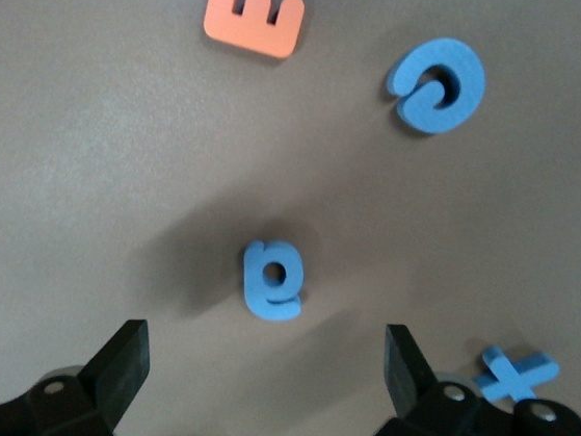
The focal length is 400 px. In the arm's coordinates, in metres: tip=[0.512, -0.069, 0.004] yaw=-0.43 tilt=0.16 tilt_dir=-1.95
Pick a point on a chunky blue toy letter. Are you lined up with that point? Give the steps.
Chunky blue toy letter: at (449, 55)
Where the gripper would land: (268, 324)
Error right in the image ≈ 0.067 m
Error up in the image ≈ 0.110 m
Image right, in the arm's axes = (cos(yaw), sin(yaw)) = (cos(-0.43), sin(-0.43)) = (0.909, -0.417)
Image up, in the arm's axes = (-sin(yaw), cos(yaw)) = (0.417, 0.909)
Move = error right × image right + error up × image up = 0.067 × (0.909, -0.417) + 0.110 × (0.417, 0.909) = (0.107, 0.072) m
New position = tip + move = (0.512, -0.069) + (0.107, 0.072) = (0.619, 0.003) m
Length of the move = √(0.107² + 0.072²) = 0.129 m
Lined up (within 0.02 m)? 0.129 ≥ 0.02, so no
